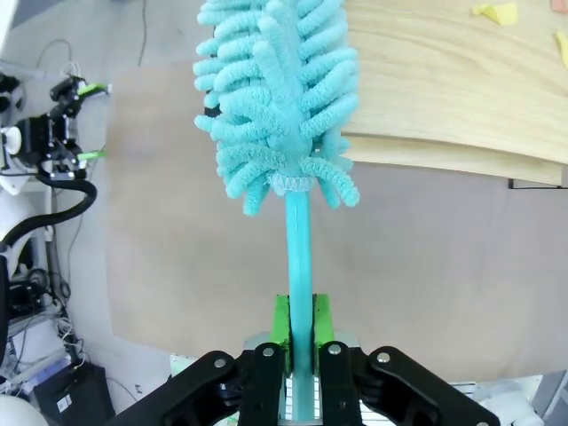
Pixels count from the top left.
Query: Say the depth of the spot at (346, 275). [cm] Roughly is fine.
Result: 54
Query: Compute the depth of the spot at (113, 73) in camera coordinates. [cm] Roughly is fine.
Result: 155
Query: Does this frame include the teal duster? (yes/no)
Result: yes
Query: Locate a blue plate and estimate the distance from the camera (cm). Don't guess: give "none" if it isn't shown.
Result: none
